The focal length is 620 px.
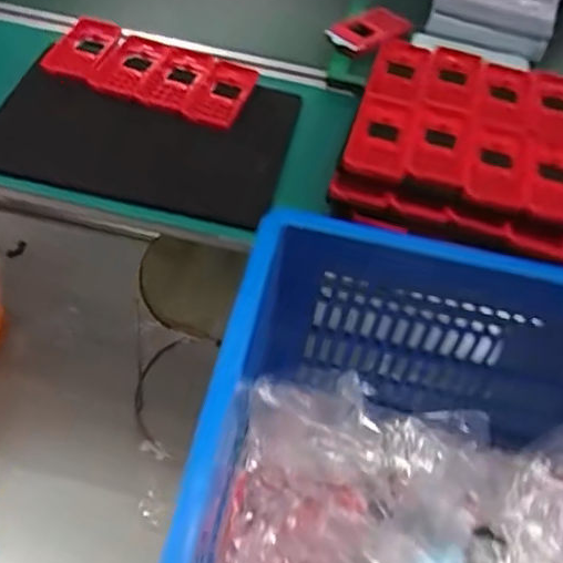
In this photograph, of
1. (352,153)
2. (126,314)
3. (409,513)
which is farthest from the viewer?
(126,314)

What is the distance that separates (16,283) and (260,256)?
3.264 feet

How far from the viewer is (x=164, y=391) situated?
4.569ft

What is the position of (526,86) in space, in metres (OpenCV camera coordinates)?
(0.288, -0.227, 0.762)

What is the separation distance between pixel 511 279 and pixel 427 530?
329 millimetres

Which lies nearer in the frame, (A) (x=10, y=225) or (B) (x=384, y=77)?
(B) (x=384, y=77)

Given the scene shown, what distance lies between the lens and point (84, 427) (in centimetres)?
128.5

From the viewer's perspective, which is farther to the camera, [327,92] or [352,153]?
[327,92]

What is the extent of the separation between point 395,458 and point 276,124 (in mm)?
463

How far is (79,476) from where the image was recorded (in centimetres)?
121.3

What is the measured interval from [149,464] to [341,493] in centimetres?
63.5

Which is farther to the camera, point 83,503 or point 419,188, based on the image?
point 83,503

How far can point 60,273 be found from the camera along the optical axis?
56.83 inches

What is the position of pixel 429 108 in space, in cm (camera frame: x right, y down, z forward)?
(16.6, -19.4, 72.4)

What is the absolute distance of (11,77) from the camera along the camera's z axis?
2.661 feet

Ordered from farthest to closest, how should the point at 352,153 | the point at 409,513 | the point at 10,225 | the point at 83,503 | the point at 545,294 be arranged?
the point at 10,225, the point at 83,503, the point at 409,513, the point at 352,153, the point at 545,294

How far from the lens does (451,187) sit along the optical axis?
2.153 feet

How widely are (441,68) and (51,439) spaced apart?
99.3 cm

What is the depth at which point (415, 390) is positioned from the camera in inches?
30.46

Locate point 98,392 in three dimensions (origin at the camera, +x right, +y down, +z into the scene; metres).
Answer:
(-0.405, 0.246, 1.348)

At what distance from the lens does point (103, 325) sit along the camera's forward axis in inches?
55.39

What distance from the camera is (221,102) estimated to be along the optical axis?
2.609 feet

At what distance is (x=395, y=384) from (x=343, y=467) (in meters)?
0.124
